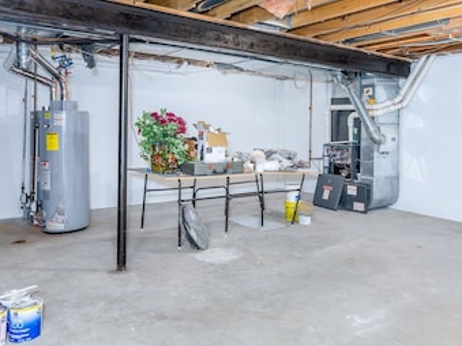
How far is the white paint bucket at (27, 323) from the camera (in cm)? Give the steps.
Endpoints: (25, 297), (25, 342)
Physical size ≈ 25.5 cm
Apparent size = 342 - 297 = 45 px
Focal length ≈ 410 px
Distance = focal length · physical size / apparent size = 410 · 25.5 / 45 = 232.3 cm
